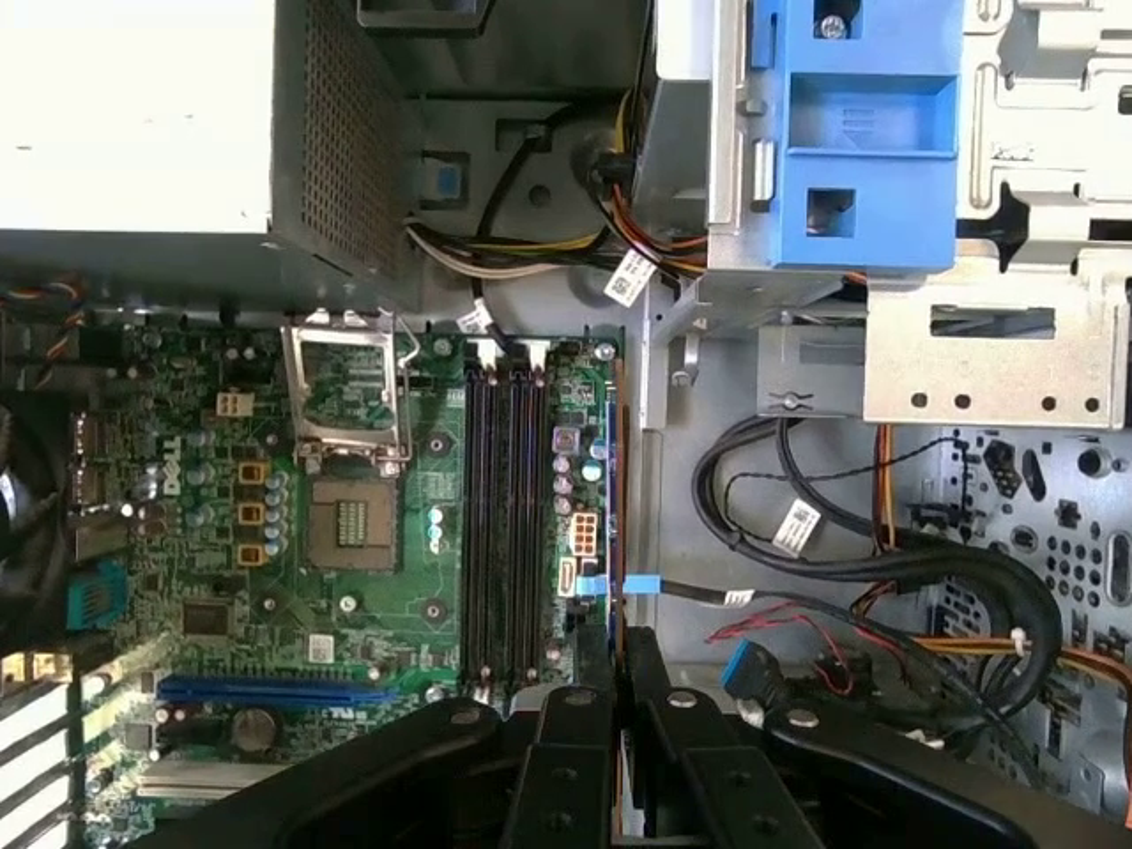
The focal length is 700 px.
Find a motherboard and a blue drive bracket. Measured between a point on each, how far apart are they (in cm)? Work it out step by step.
Motherboard: pixel (363, 522), depth ~ 31.4 cm
Blue drive bracket: pixel (862, 71), depth ~ 15.2 cm
Offset in the image plane ~ 19.7 cm
Depth offset = 31.4 - 15.2 = 16.2 cm
Total distance = sqrt(offset in the image plane**2 + depth offset**2) = sqrt(19.7**2 + 16.2**2) = 25.5 cm
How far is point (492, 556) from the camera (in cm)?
30.8
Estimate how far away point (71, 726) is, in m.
0.318
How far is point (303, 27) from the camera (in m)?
0.182
